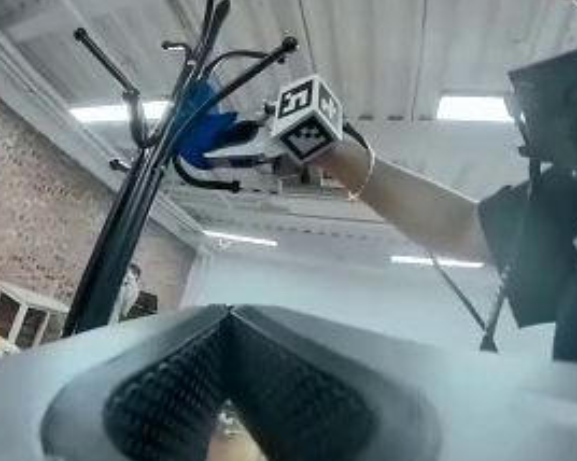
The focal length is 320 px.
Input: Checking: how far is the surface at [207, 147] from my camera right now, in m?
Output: Approx. 0.5 m.
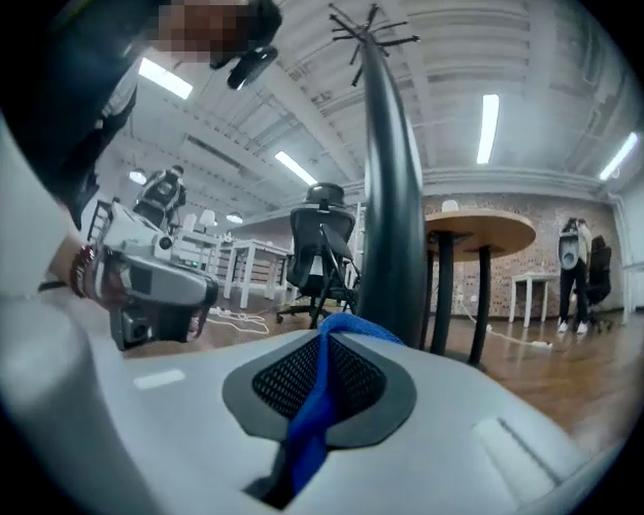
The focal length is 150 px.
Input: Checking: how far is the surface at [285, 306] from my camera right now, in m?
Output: Approx. 2.1 m.
